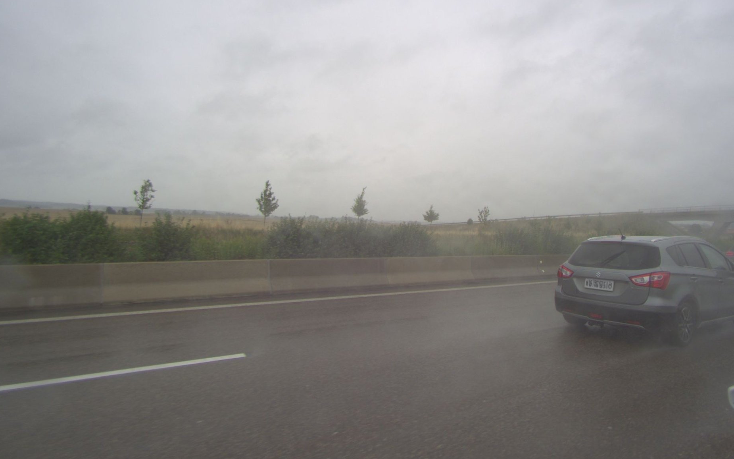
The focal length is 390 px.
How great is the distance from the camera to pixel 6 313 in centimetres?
724

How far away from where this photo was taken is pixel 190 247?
9460mm

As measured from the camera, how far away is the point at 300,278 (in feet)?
33.9

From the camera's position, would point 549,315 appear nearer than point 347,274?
Yes

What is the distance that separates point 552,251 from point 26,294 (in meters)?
9.25

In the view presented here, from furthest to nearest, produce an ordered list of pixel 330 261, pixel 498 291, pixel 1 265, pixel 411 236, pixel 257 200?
pixel 257 200
pixel 411 236
pixel 330 261
pixel 1 265
pixel 498 291

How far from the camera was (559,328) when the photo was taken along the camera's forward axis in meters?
4.39

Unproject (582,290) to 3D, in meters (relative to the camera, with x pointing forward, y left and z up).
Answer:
(4.38, -2.42, -0.66)

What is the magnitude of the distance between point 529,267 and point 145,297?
25.3ft

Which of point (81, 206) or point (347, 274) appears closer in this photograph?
point (81, 206)

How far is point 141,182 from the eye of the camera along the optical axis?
30.3m

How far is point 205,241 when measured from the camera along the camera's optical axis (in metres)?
9.90

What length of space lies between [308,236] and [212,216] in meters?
22.0

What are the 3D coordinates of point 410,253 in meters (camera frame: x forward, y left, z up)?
(12.46, -1.39, -0.74)

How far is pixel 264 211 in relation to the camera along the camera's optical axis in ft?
115

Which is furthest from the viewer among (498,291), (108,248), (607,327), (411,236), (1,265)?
(411,236)

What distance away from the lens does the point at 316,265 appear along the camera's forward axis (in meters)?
10.6

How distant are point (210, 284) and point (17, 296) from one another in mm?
3441

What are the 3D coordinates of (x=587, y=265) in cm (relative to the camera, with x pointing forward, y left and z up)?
(443, -251, -40)

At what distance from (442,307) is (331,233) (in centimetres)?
654

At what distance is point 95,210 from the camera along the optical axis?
8723mm

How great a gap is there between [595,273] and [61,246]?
389 inches

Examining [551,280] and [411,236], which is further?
[411,236]
